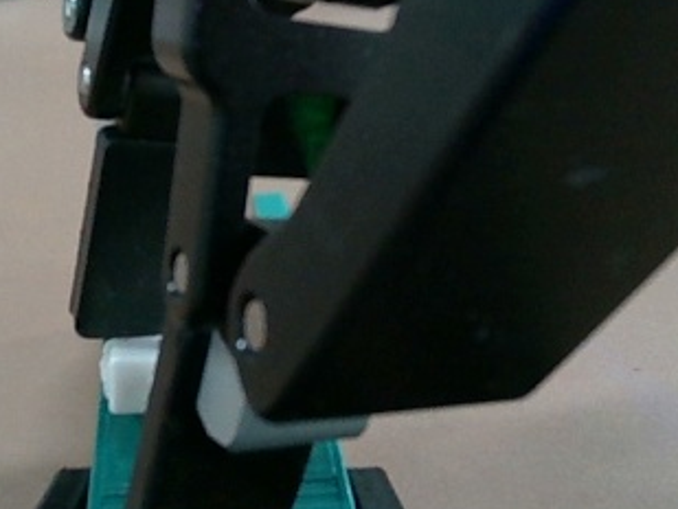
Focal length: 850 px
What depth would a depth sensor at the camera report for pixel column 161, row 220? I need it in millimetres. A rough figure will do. 148
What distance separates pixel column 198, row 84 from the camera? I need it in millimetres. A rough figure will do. 95
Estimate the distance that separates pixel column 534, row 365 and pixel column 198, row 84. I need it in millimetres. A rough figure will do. 47
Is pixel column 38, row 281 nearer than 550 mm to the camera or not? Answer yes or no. yes
